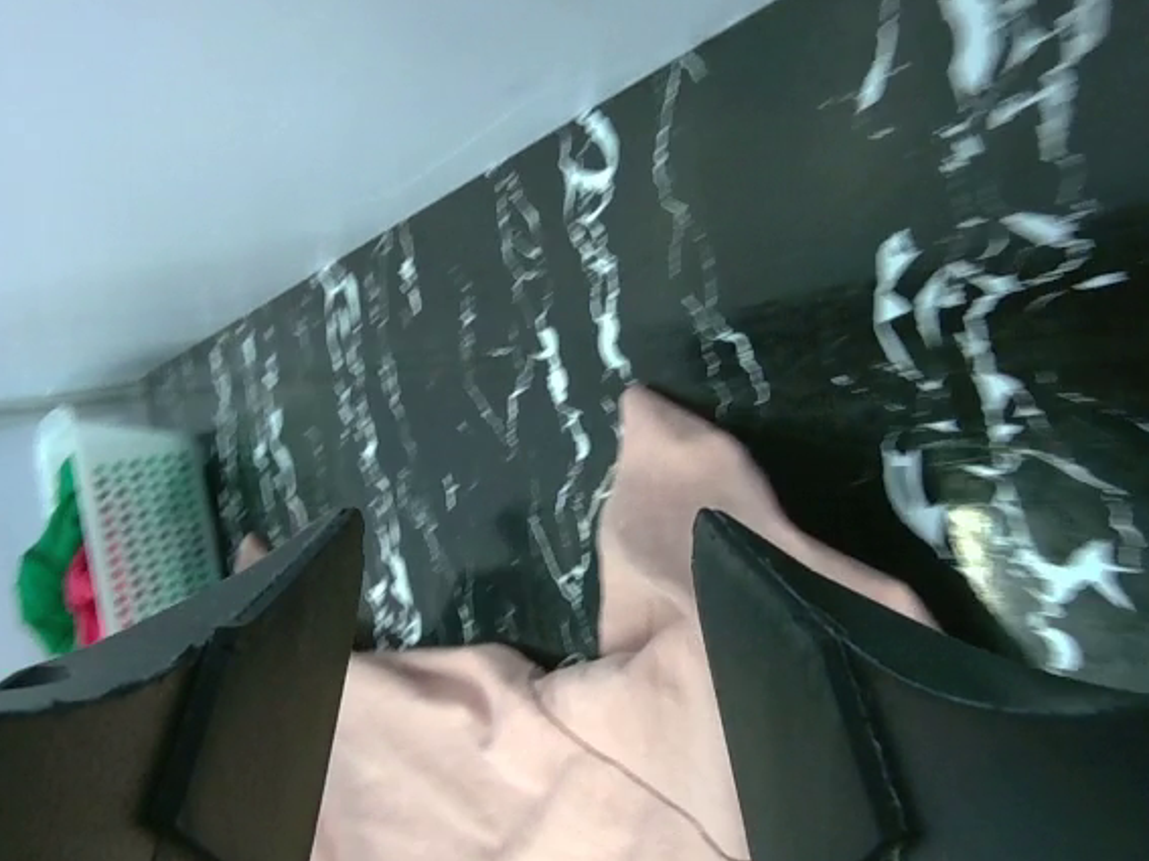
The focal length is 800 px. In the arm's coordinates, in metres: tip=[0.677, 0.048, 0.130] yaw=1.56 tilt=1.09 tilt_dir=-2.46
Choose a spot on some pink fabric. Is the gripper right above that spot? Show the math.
Pink fabric: pixel (489, 774)
Where the gripper would land: (833, 455)
Offset right in the image ≈ -0.172 m
Offset up in the image ≈ -0.175 m
Image right, in the arm's axes = (cos(yaw), sin(yaw)) = (cos(1.56), sin(1.56)) = (0.011, 1.000)
Image up, in the arm's axes = (-sin(yaw), cos(yaw)) = (-1.000, 0.011)
Move = offset right × image right + offset up × image up = -0.172 × (0.011, 1.000) + (-0.175) × (-1.000, 0.011) = (0.173, -0.174) m
Target = tip + move = (0.677, 0.048) + (0.173, -0.174) = (0.850, -0.126) m
Distance to move = √(0.173² + (-0.174)²) = 0.245 m
Lined up (within 0.02 m)? 0.245 ≥ 0.02, so no
